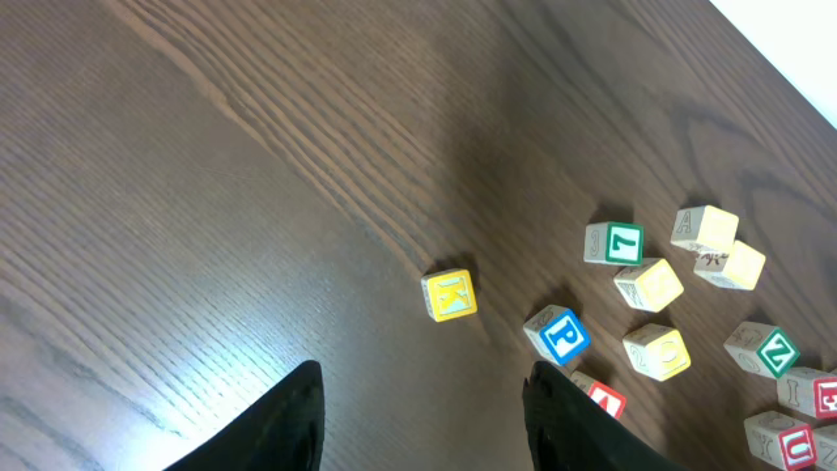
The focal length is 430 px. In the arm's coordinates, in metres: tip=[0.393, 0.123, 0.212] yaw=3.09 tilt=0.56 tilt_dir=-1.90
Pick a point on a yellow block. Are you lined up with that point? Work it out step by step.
Yellow block: at (449, 287)
Going straight down, the gripper lands at: (367, 303)
Error right in the image ≈ 0.053 m
Error up in the image ≈ 0.015 m
Image right, in the arm's axes = (cos(yaw), sin(yaw)) = (cos(3.09), sin(3.09)) = (-0.999, 0.052)
Image up, in the arm's axes = (-sin(yaw), cos(yaw)) = (-0.052, -0.999)
Move = error right × image right + error up × image up = 0.053 × (-0.999, 0.052) + 0.015 × (-0.052, -0.999) = (-0.054, -0.012) m
Goal = tip + move = (0.393, 0.123) + (-0.054, -0.012) = (0.339, 0.111) m
Distance to move = √((-0.054)² + (-0.012)²) = 0.055 m
Lined up (within 0.02 m)? 0.055 ≥ 0.02, so no
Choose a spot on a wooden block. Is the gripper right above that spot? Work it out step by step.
Wooden block: at (730, 270)
Going straight down, the gripper lands at: (367, 303)
Error right in the image ≈ 0.274 m
Error up in the image ≈ 0.028 m
Image right, in the arm's axes = (cos(yaw), sin(yaw)) = (cos(3.09), sin(3.09)) = (-0.999, 0.052)
Image up, in the arm's axes = (-sin(yaw), cos(yaw)) = (-0.052, -0.999)
Move = error right × image right + error up × image up = 0.274 × (-0.999, 0.052) + 0.028 × (-0.052, -0.999) = (-0.275, -0.014) m
Goal = tip + move = (0.393, 0.123) + (-0.275, -0.014) = (0.118, 0.109) m
Distance to move = √((-0.275)² + (-0.014)²) = 0.275 m
Lined up (within 0.02 m)? 0.275 ≥ 0.02, so no
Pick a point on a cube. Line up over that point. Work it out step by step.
Cube: at (658, 353)
Going straight down, the gripper lands at: (367, 303)
Error right in the image ≈ 0.212 m
Error up in the image ≈ -0.034 m
Image right, in the arm's axes = (cos(yaw), sin(yaw)) = (cos(3.09), sin(3.09)) = (-0.999, 0.052)
Image up, in the arm's axes = (-sin(yaw), cos(yaw)) = (-0.052, -0.999)
Move = error right × image right + error up × image up = 0.212 × (-0.999, 0.052) + (-0.034) × (-0.052, -0.999) = (-0.210, 0.045) m
Goal = tip + move = (0.393, 0.123) + (-0.210, 0.045) = (0.183, 0.168) m
Distance to move = √((-0.210)² + 0.045²) = 0.215 m
Lined up already (within 0.02 m)? 0.215 ≥ 0.02, so no
